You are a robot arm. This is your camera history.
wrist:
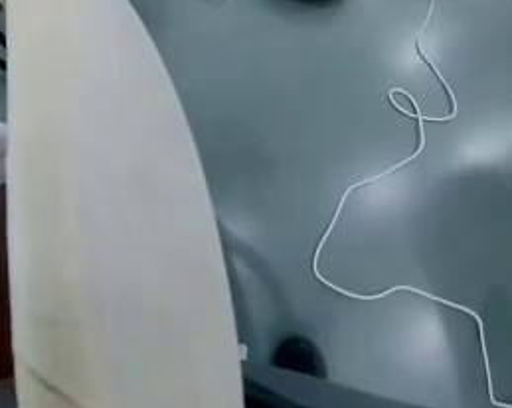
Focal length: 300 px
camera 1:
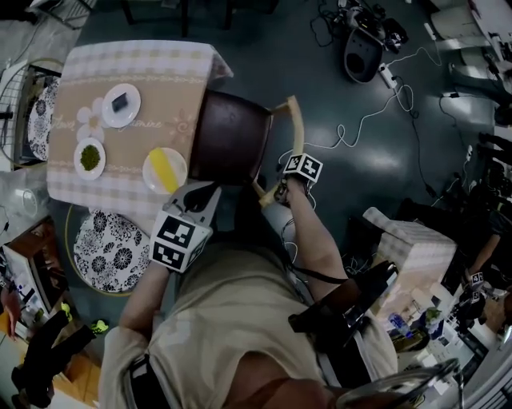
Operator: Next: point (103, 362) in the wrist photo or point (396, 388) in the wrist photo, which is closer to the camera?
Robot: Point (103, 362) in the wrist photo
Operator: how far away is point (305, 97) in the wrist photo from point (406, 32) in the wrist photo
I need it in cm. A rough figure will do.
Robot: Around 42 centimeters
